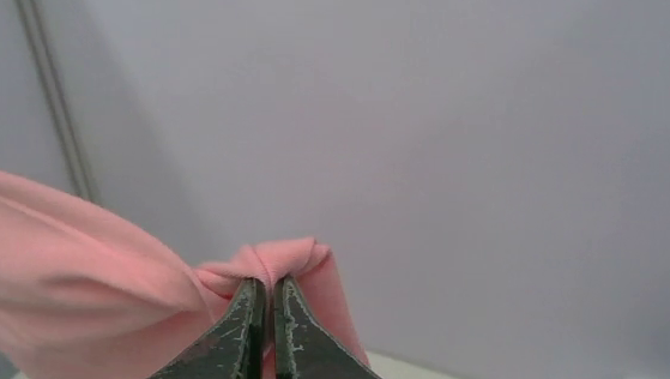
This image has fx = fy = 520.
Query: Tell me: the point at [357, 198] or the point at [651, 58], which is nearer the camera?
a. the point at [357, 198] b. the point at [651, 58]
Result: b.
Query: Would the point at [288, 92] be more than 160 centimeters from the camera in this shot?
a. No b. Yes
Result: a.
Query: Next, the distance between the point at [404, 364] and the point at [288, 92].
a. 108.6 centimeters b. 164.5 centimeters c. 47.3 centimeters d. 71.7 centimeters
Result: c.
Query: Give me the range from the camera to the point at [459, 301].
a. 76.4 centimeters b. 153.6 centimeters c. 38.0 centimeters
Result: a.
